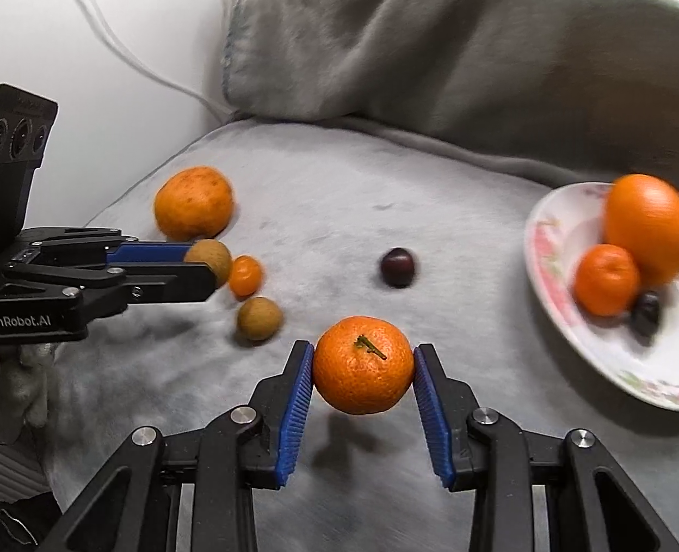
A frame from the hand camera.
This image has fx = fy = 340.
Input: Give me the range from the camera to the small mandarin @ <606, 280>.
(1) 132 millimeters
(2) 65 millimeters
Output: (1)
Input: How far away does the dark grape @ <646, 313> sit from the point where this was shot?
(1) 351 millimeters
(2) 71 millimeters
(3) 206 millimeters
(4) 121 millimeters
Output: (4)
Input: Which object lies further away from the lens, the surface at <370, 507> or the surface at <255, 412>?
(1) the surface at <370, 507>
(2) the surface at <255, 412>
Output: (1)
